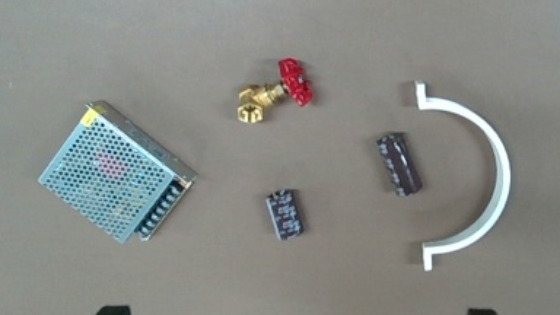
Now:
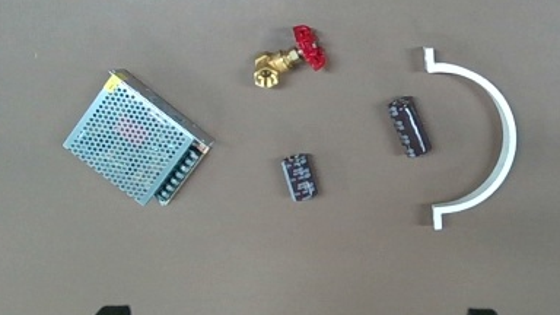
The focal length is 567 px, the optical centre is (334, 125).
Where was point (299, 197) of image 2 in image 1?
[284, 236]
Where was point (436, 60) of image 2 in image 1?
[428, 95]
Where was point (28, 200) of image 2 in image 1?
[3, 234]
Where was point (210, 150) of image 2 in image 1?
[193, 185]
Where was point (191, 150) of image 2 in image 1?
[173, 186]
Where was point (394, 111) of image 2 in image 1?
[383, 148]
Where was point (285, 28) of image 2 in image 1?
[270, 60]
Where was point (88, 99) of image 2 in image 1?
[64, 132]
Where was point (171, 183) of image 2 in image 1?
[151, 218]
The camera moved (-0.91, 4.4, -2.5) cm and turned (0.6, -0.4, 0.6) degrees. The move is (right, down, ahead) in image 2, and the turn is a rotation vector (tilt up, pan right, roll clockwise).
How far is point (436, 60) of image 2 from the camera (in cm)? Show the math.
Match in image 1: (428, 95)
Lens distortion: small
Without the rotation = (428, 95) rotated by (-0.6, 0.4, -0.6) degrees = (432, 100)
Parallax in y = 100 − 60 = 40 px
Pixels from centre = 100 − 125 = -25 px
Depth = (focal length × move down − pixels from centre × move ahead) ÷ parallax = (567 × 4.4 − (-25) × (-2.5)) ÷ 40 = (2494.8 − 62.5) ÷ 40 = 2432.3 ÷ 40 = 60.8 cm
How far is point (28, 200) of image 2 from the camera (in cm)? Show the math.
Match in image 1: (3, 234)
Lens distortion: small
Without the rotation = (3, 234) rotated by (-0.6, 0.4, -0.6) degrees = (9, 243)
Parallax in y = 243 − 200 = 43 px
Pixels from centre = 243 − 125 = 118 px
Depth = (focal length × move down − pixels from centre × move ahead) ÷ parallax = (567 × 4.4 − 118 × (-2.5)) ÷ 43 = (2494.8 − (-295)) ÷ 43 = 2789.8 ÷ 43 = 64.9 cm
